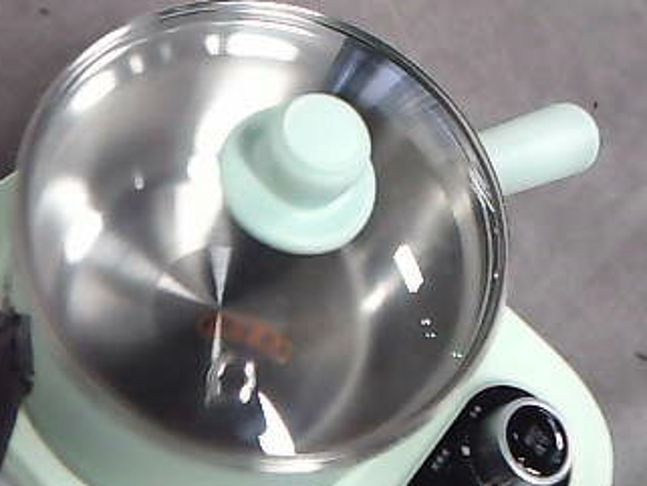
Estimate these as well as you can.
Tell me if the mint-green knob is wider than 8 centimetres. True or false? False.
